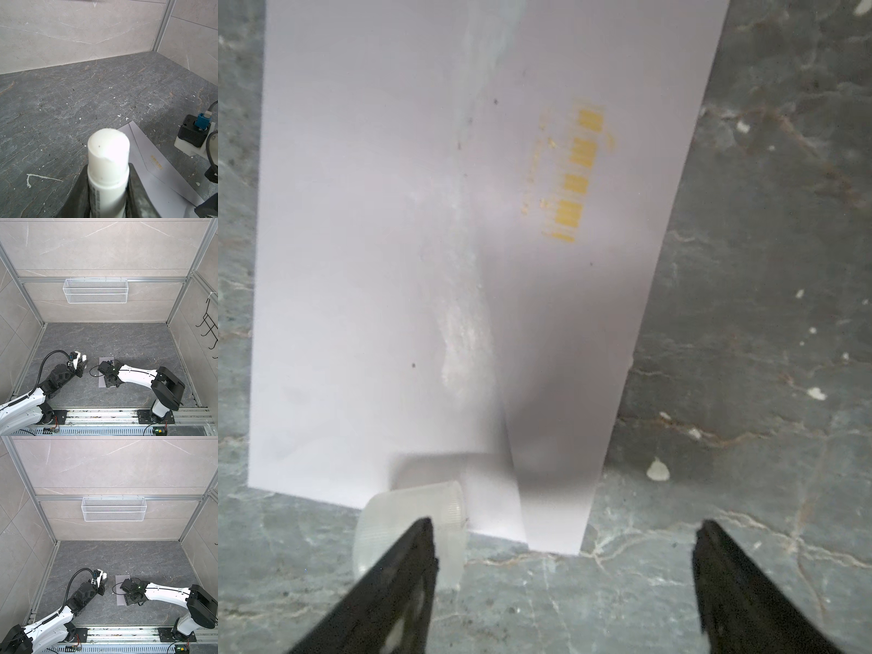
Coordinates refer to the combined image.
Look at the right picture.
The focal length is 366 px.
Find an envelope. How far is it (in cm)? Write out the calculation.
Location: (385, 255)
Edge pixels: (256, 261), (652, 277)
Size in pixels = sqrt((652 - 256)**2 + (277 - 261)**2) = 396 px
True size ~ 11.1 cm
Depth = focal length * true size / size in pixels = 366 * 11.1 / 396 = 10.3 cm
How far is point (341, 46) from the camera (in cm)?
9.2
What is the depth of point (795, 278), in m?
0.109
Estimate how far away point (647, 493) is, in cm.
12.2
